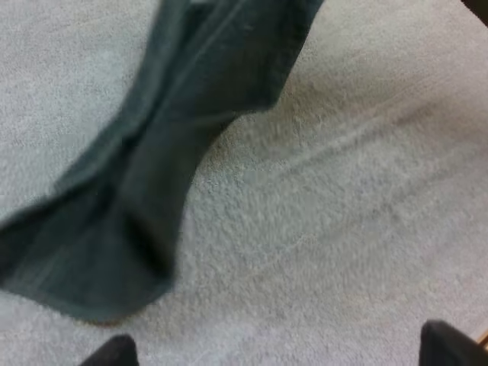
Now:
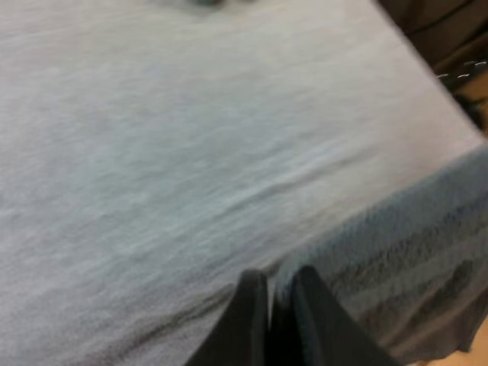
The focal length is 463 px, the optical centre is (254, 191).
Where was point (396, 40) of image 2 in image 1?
out of view
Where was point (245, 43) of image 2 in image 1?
out of view
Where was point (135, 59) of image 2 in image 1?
out of view
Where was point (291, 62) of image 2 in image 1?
out of view
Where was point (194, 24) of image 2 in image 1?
out of view
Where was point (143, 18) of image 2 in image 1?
out of view
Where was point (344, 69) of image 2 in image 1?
out of view
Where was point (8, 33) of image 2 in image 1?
out of view
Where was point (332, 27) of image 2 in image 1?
out of view
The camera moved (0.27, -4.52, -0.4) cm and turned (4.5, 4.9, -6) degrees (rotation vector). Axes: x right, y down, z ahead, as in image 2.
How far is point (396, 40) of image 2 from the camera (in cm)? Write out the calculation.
Same point in image 1: out of view, so can't triangulate
Depth by eye ~ 69.9 cm
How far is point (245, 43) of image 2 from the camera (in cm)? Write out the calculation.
Same point in image 1: out of view, so can't triangulate
Depth by eye ~ 56.5 cm
